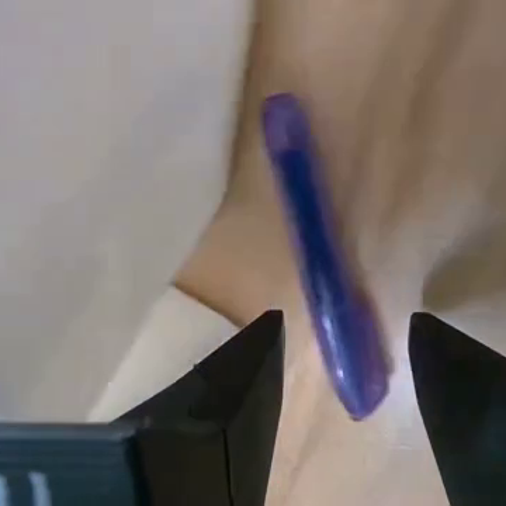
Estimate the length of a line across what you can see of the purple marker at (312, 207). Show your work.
True span ≈ 8.8 cm
Endpoints: (279, 94), (372, 413)
Apparent span = √((372 − 279)² + (413 − 94)²) = 332 px
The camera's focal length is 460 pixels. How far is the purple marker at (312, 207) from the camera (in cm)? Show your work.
Distance = focal length × true span / apparent span = 460 × 8.8 / 332 = 12.2 cm
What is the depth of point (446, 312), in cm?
11.2
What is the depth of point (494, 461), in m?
0.069
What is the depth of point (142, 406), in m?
0.062
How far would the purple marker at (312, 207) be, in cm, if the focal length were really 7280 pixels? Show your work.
Distance = focal length × true span / apparent span = 7280 × 8.8 / 332 = 193.0 cm
